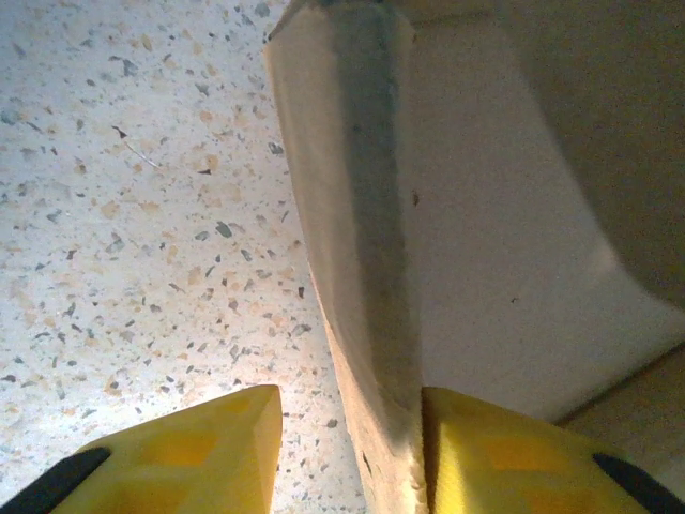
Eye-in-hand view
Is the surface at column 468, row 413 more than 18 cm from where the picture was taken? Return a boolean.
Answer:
False
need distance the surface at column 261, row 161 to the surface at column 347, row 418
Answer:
8.9 cm
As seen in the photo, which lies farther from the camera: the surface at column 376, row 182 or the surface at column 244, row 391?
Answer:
The surface at column 244, row 391
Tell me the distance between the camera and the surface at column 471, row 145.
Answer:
13.4 cm
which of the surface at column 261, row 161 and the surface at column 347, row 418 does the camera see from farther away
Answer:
The surface at column 347, row 418
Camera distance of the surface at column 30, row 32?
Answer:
9.1 cm
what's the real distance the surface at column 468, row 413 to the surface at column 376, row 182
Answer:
4.5 cm
